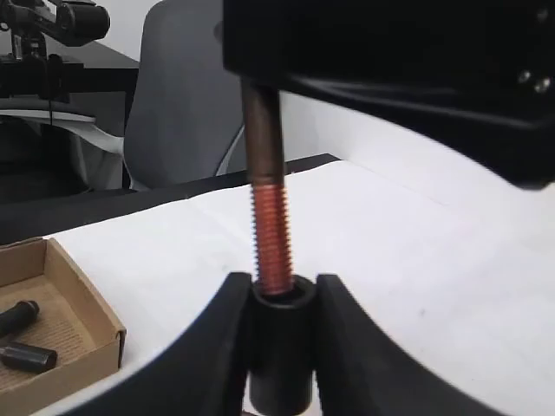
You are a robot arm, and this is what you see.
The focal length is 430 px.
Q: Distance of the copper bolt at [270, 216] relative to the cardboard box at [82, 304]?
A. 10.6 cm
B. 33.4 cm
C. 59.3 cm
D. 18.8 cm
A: B.
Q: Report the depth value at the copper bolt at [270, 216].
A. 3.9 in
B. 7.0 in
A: A.
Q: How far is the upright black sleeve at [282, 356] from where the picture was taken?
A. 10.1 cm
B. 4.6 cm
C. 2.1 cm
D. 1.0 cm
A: A.
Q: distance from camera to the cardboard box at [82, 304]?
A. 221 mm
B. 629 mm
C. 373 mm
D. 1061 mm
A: C.
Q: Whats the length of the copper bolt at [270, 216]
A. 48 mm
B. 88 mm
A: A.
